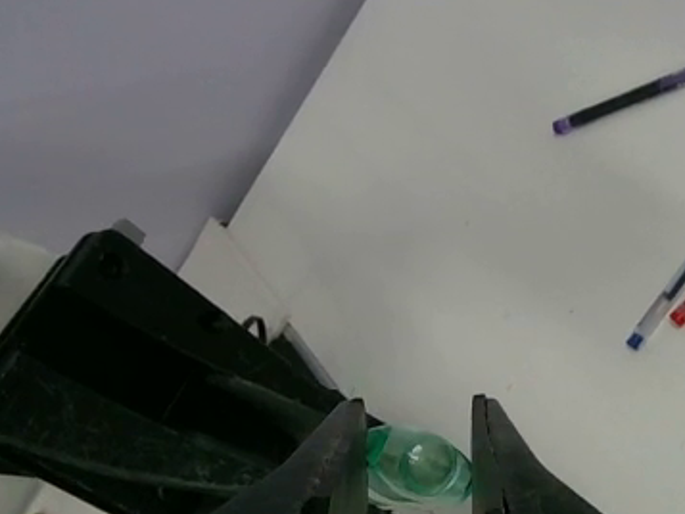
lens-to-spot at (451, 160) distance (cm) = 56.8
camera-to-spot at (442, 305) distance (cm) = 53.4
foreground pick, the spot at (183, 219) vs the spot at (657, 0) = spot at (657, 0)
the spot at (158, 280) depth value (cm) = 23.5
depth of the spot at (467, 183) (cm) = 55.0
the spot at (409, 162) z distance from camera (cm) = 60.2
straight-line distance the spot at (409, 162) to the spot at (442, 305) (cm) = 12.9
